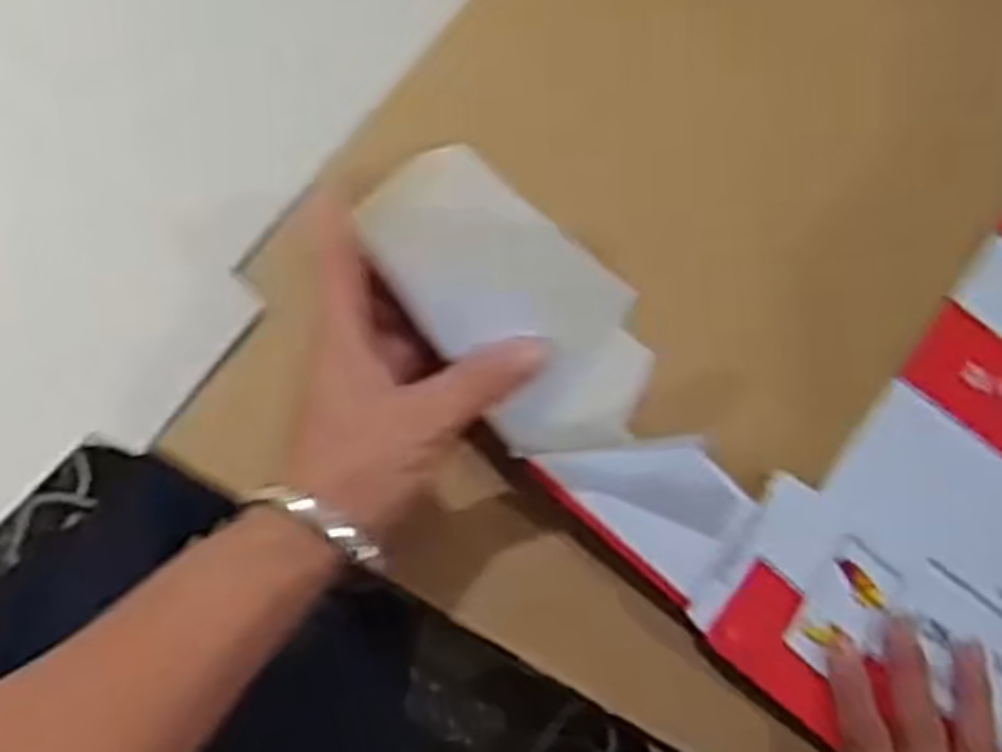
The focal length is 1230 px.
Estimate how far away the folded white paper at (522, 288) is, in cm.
52.2
